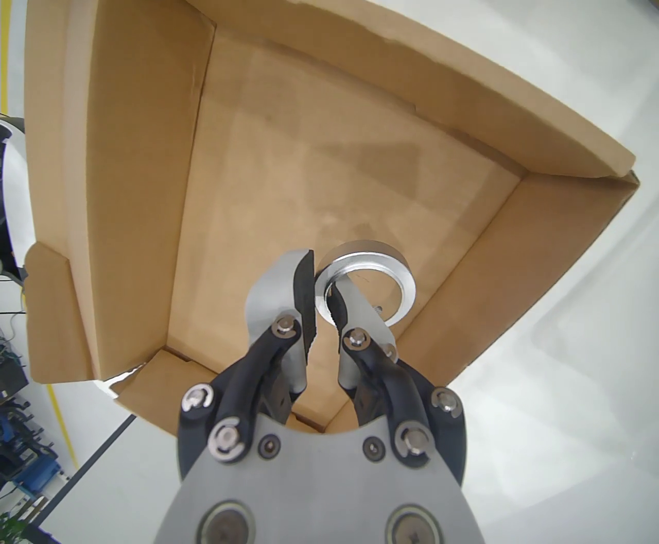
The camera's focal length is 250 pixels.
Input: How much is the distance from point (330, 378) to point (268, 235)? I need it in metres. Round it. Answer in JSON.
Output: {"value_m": 0.14}
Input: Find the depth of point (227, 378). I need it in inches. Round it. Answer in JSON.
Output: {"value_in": 3}
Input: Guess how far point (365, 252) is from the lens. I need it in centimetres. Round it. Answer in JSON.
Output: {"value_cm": 11}
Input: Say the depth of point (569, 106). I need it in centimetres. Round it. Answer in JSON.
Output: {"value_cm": 12}
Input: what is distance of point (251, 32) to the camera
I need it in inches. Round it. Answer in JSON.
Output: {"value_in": 5}
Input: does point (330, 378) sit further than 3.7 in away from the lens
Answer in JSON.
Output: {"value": true}
